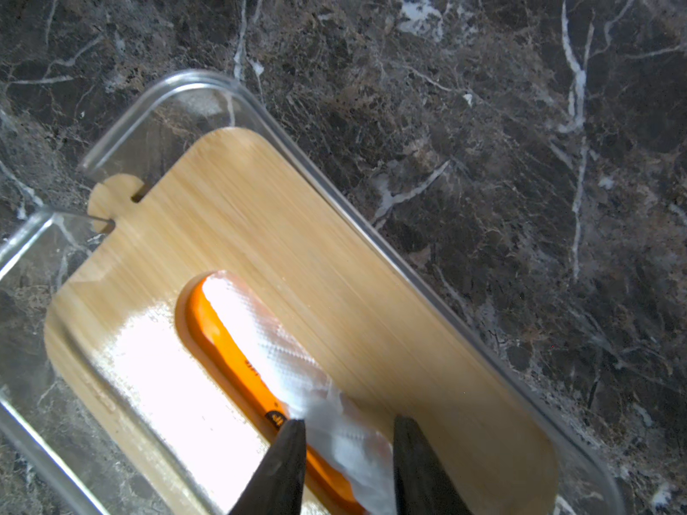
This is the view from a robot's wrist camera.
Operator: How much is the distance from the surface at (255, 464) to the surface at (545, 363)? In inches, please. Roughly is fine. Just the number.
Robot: 7
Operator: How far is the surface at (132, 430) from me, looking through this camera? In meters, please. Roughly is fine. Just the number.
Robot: 0.10
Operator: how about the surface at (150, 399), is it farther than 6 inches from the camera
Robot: No
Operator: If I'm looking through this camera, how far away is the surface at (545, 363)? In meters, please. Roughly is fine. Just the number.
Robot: 0.18
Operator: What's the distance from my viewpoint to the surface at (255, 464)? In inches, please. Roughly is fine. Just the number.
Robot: 4
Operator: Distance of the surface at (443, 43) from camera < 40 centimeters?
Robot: Yes
